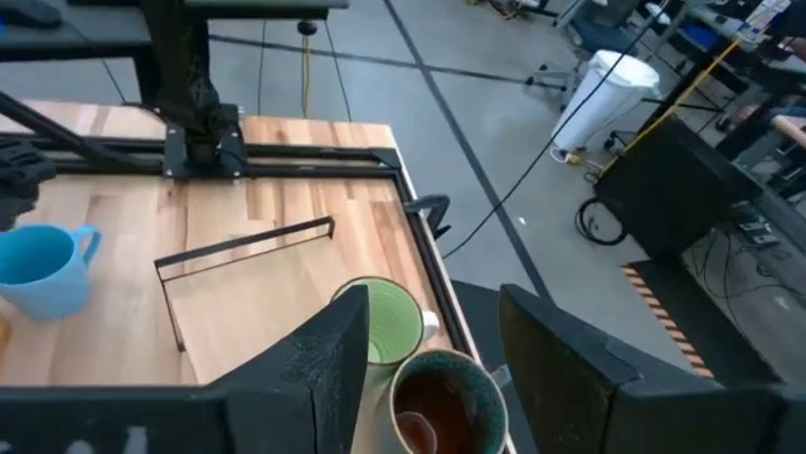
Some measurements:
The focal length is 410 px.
> How much further along its pointing direction must the tool tip go to reach the level of the white handle at [430, 317]? Measure in millimetres.
254 mm
